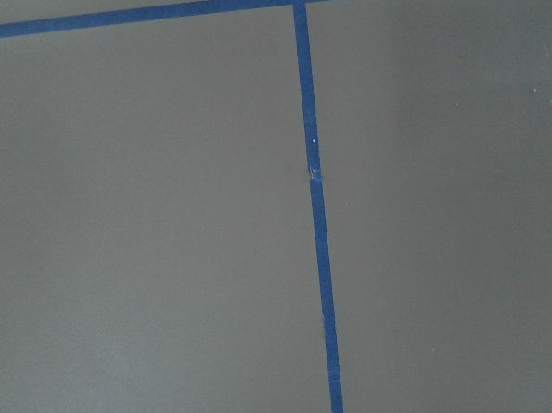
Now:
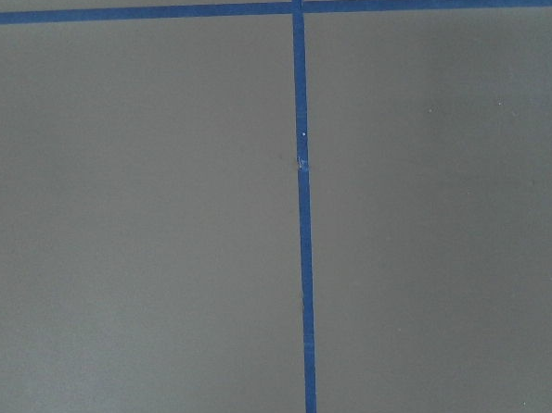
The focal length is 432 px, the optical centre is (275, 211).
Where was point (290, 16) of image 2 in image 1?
[291, 7]
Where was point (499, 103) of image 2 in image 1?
[534, 90]
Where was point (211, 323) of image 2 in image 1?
[224, 356]
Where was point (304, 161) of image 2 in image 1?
[316, 171]
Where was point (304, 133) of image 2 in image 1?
[315, 140]
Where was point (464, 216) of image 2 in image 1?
[500, 220]
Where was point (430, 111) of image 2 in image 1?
[455, 105]
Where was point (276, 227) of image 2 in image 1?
[290, 246]
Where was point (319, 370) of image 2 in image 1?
[347, 400]
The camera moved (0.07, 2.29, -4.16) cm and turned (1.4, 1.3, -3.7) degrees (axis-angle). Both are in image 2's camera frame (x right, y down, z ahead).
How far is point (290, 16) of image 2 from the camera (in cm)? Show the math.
In image 1: (291, 7)
Lens distortion: small
With the camera's turn undone = (291, 7) rotated by (-1.4, -1.3, 3.7) degrees = (294, 21)
Shift in y = 21 - 16 = 5 px, too small to triangulate
Estimated depth ≈ 37.6 cm
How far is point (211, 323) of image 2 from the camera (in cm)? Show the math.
In image 1: (224, 356)
Lens distortion: small
With the camera's turn undone = (224, 356) rotated by (-1.4, -1.3, 3.7) degrees = (204, 364)
Shift in y = 364 - 323 = 41 px
Pixels from centre = 364 - 211 = 153 px
Depth = (focal length × move down - pixels from centre × move ahead) / shift = (432 × 2.29 - 153 × (-4.16)) / 41 = (989.28 - (-636.48)) / 41 = 1625.76 / 41 = 39.7 cm
